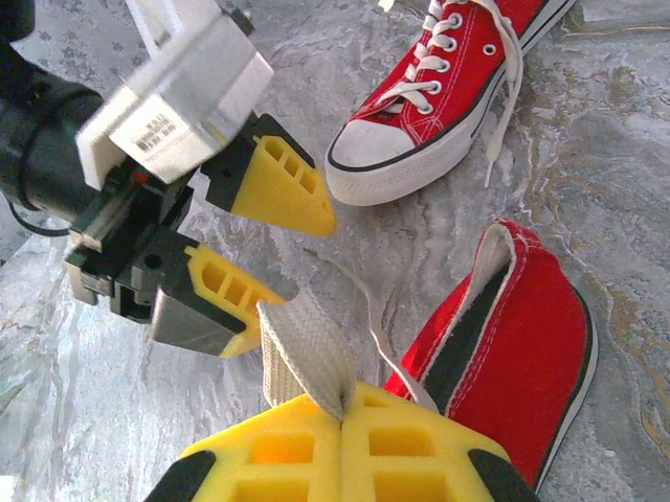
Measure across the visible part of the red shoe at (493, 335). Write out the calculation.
True span ~ 6.4 cm
Edges: (444, 303), (585, 394)
Span in pixels = sqrt((585 - 444)**2 + (394 - 303)**2) = 168 px
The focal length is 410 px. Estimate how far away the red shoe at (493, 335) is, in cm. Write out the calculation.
Depth = focal length * true span / span in pixels = 410 * 6.4 / 168 = 15.6 cm
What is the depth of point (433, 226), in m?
0.26
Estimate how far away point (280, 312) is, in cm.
8.1
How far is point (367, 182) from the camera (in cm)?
24.9
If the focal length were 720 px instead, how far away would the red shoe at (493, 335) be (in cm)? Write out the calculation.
Depth = focal length * true span / span in pixels = 720 * 6.4 / 168 = 27.4 cm
